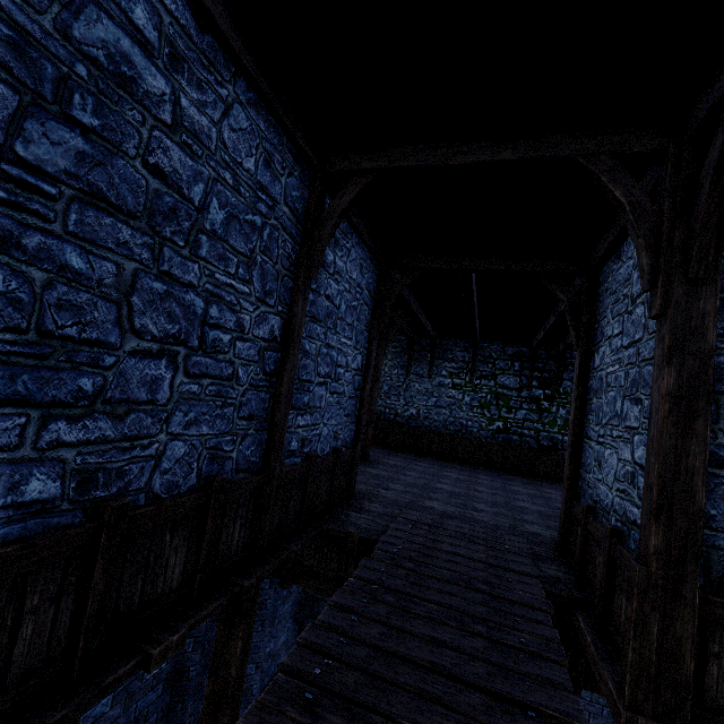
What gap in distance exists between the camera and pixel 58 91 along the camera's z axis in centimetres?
197

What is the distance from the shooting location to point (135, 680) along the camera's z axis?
4270mm

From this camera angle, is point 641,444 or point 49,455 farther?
point 641,444

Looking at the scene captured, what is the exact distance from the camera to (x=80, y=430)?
229cm

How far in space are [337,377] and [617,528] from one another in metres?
4.16

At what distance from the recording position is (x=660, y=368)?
10.4 ft

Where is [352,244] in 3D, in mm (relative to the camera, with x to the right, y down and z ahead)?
(-160, -1952, 6035)

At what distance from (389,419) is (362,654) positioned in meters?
13.3

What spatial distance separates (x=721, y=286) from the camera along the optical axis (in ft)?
10.3

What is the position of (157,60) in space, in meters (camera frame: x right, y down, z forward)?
(-1.40, -2.07, 2.49)

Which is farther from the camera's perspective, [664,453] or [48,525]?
[664,453]

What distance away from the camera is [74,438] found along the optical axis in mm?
2254

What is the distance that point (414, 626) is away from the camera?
314 centimetres

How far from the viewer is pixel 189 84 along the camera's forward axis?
2.74 metres

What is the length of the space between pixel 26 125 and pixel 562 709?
4.77 m

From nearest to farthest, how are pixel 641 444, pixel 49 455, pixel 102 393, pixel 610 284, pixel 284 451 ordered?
pixel 49 455, pixel 102 393, pixel 641 444, pixel 284 451, pixel 610 284

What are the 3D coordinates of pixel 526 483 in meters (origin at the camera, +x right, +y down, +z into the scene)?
(5.43, 4.02, 11.95)

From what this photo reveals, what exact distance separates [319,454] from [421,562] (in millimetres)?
2171

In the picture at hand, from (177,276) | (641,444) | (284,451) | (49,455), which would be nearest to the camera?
(49,455)

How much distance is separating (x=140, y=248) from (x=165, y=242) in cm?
22

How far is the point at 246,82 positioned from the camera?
3299 mm

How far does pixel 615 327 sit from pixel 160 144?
563cm

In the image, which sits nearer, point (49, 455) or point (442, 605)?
point (49, 455)
